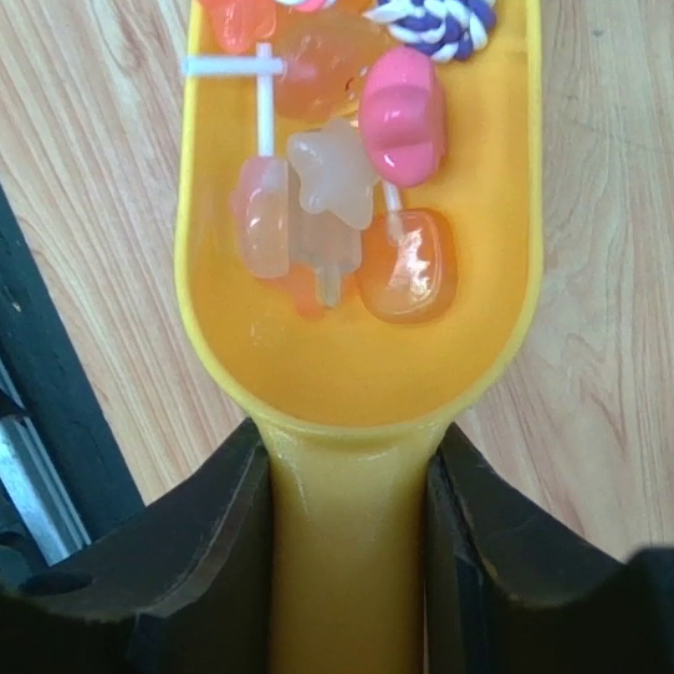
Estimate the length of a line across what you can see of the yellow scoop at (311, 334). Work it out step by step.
Physical size ≈ 5.0 cm
Opposite edges: (189, 334), (524, 334)
Apparent size = 524 - 189 = 335 px
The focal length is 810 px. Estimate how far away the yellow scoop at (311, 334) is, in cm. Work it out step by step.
Depth = focal length × physical size / apparent size = 810 × 5.0 / 335 = 12.1 cm
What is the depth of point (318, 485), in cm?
11.4
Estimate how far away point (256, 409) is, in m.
0.114
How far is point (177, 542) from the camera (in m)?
0.085
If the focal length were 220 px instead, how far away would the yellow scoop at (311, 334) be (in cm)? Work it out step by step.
Depth = focal length × physical size / apparent size = 220 × 5.0 / 335 = 3.3 cm
